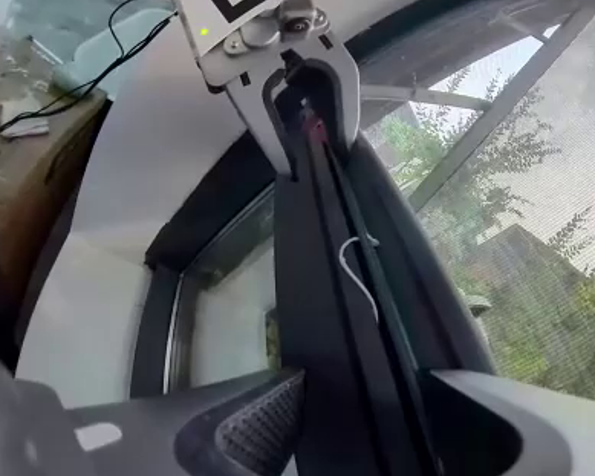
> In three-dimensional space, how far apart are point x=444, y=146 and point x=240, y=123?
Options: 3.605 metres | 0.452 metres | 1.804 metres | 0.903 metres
0.452 metres
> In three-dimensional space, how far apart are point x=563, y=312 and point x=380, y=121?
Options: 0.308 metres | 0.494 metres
0.494 metres
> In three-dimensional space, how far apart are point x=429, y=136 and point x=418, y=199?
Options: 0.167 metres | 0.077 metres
0.167 metres
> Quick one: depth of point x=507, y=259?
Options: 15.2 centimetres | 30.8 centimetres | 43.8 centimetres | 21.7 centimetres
30.8 centimetres
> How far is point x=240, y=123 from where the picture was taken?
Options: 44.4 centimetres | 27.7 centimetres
44.4 centimetres
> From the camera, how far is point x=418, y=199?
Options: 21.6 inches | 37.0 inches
21.6 inches
